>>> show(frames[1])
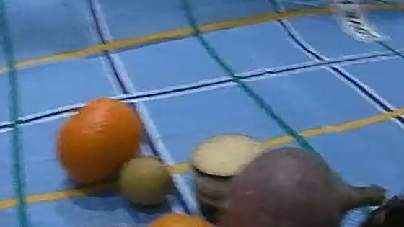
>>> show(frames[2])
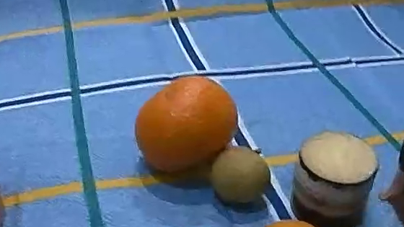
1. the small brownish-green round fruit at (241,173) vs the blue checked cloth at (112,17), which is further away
blue checked cloth
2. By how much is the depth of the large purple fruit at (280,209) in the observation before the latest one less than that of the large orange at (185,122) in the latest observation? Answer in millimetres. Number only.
29
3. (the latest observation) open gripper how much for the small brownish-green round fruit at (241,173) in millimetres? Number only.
25
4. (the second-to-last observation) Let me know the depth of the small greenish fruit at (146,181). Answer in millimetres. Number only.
204
